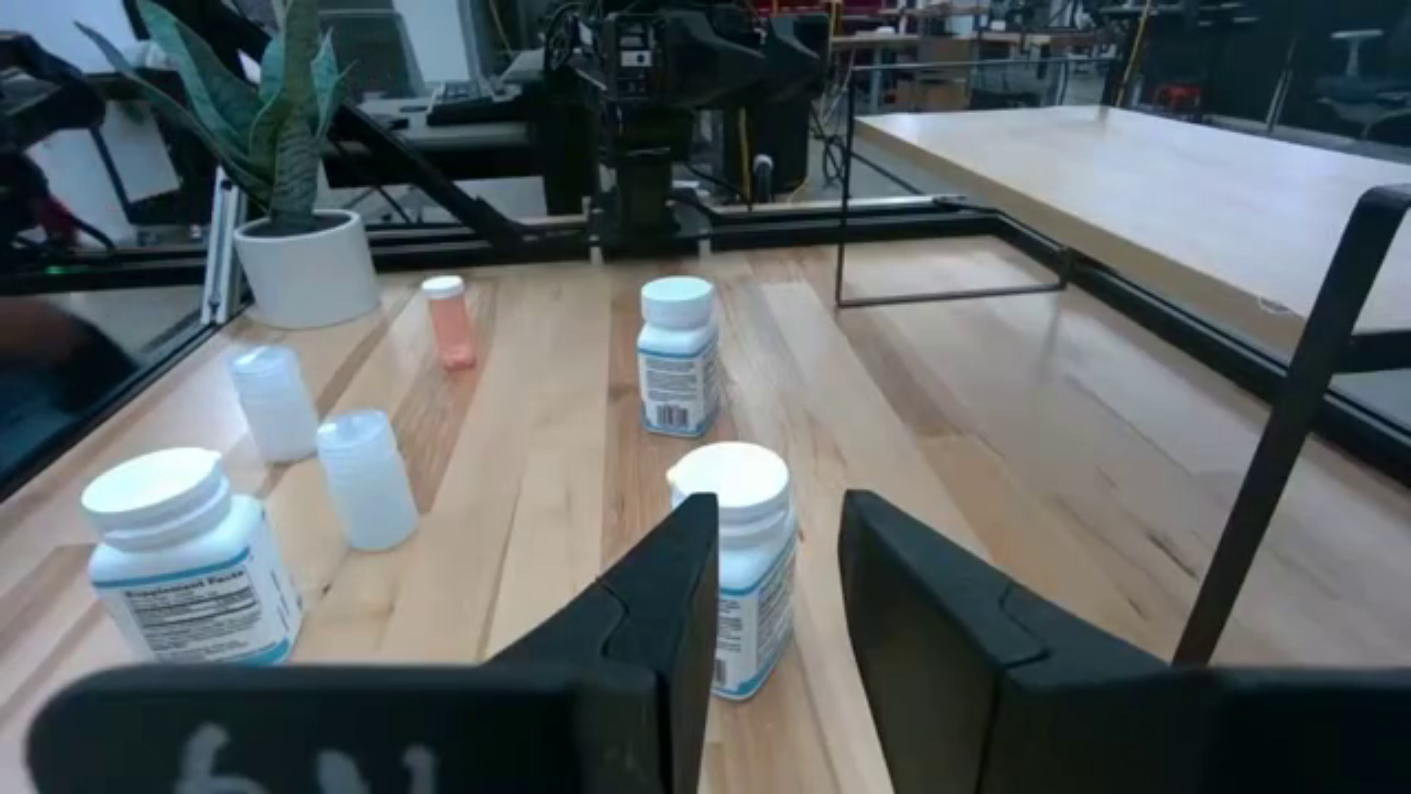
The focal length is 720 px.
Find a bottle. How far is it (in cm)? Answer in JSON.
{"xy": [188, 574], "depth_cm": 25.0}
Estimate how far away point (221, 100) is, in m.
0.56
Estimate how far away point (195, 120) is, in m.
0.56
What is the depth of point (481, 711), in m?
0.04
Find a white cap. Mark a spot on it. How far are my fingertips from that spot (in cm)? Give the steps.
Where the fingertips would meet: pixel (784, 525), depth: about 10.9 cm
White cap: pixel (677, 296), depth: about 38.8 cm
Forward = object depth - fingertip depth = 38.8 - 10.9 = 27.9 cm
Right of the fingertips: about -3.0 cm
Down from the fingertips: about -7.6 cm
Straight-line distance = sqrt(forward^2 + right^2 + down^2) = sqrt(27.9^2 + (-3.0)^2 + (-7.6)^2) = 29.1 cm
